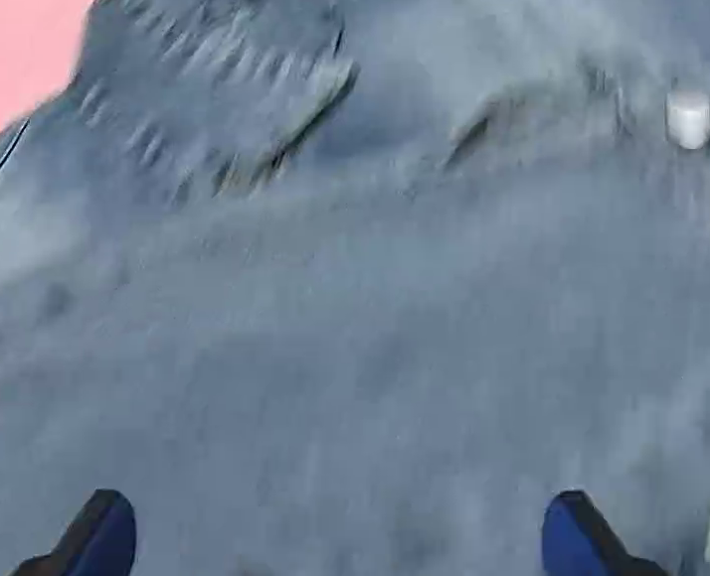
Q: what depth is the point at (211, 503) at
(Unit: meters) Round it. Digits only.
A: 0.14
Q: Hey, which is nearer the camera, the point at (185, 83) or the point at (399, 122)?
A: point at (399, 122)
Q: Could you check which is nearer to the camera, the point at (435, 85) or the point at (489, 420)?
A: point at (489, 420)
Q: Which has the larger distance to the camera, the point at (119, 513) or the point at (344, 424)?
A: point at (344, 424)
